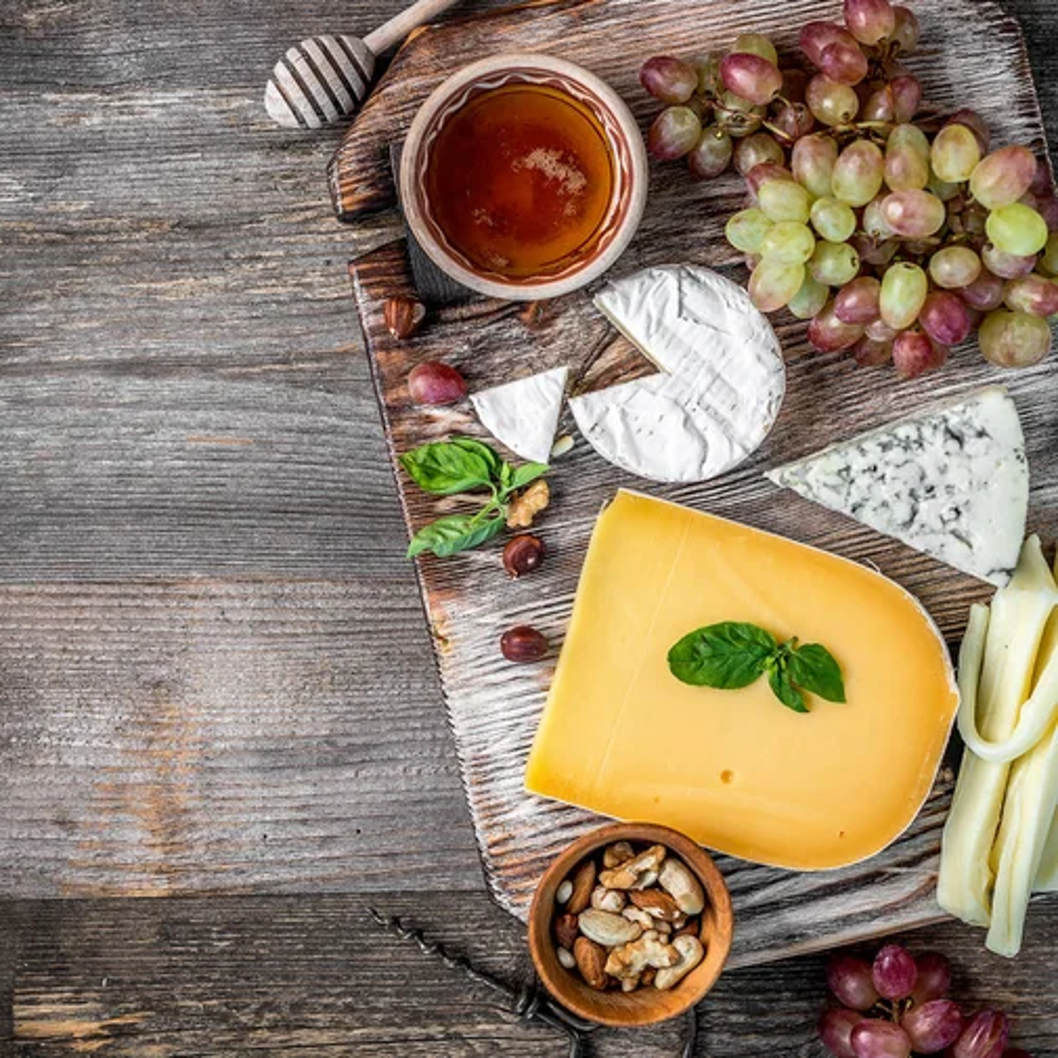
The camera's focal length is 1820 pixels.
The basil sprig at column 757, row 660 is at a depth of 0.801 m.
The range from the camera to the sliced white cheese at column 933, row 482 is 0.817 m.
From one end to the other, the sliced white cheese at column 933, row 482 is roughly 0.116 m.
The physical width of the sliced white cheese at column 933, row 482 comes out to 0.067 m.
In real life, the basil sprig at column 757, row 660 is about 0.077 m long.
